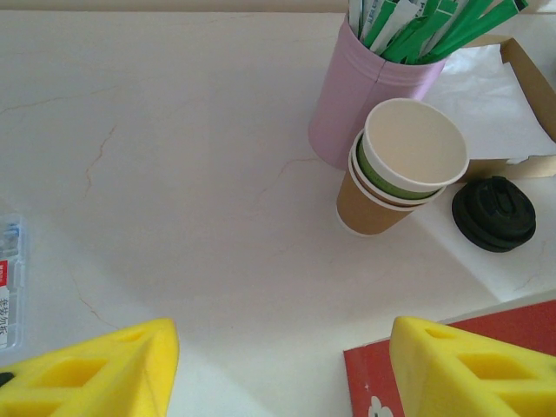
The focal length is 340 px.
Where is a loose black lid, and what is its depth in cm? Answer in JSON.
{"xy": [494, 213], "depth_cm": 37.4}
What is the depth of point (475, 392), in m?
0.06
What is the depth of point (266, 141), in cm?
42.1
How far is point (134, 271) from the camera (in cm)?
32.6
